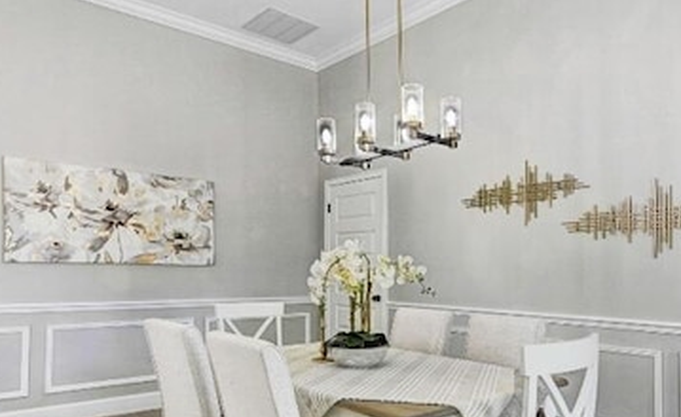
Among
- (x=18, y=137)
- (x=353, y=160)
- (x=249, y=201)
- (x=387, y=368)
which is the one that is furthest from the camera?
(x=249, y=201)

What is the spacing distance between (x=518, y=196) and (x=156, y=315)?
3067 millimetres

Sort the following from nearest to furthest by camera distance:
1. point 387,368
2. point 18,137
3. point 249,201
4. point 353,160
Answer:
point 387,368, point 353,160, point 18,137, point 249,201

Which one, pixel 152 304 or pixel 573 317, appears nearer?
pixel 573 317

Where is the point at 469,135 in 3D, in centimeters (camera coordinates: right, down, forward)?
(98, -54, 408)

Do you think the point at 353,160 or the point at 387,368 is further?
the point at 353,160

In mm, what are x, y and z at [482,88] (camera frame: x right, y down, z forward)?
(1057, -871, 4014)

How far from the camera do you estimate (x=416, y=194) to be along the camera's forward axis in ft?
14.8

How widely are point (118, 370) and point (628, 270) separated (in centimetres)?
384

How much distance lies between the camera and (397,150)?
9.04ft

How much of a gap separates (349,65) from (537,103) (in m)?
2.26

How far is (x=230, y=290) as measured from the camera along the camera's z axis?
5.08 m

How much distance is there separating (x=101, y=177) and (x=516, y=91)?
319cm

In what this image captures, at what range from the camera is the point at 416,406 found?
172cm

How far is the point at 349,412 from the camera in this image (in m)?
1.83

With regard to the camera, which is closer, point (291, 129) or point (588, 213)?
point (588, 213)

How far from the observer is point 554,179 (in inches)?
136

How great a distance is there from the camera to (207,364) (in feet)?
7.11

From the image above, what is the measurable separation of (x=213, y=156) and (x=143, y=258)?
1.11 meters

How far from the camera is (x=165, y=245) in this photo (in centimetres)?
474

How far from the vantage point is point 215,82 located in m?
5.18

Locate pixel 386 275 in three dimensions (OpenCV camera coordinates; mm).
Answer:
(208, 302, 2383)

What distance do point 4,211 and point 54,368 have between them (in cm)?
118
